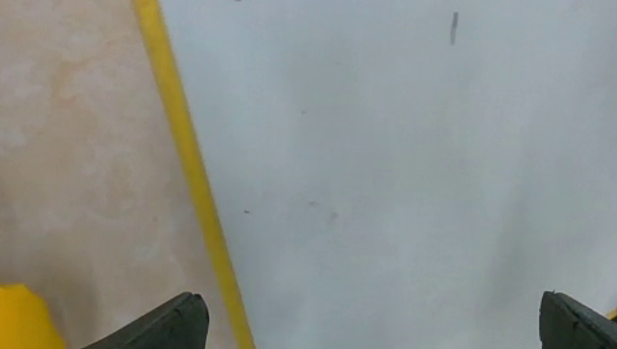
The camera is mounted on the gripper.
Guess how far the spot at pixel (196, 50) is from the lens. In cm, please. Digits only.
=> 16.6
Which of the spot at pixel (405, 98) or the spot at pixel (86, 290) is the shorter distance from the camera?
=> spot at pixel (405, 98)
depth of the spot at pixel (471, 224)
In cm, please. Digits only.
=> 25.2
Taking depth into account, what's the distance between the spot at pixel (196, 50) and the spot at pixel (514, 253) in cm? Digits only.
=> 18.7
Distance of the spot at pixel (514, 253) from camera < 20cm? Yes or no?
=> no
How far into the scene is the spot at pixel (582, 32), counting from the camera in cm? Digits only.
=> 23.7
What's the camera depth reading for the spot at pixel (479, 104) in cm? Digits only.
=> 22.4
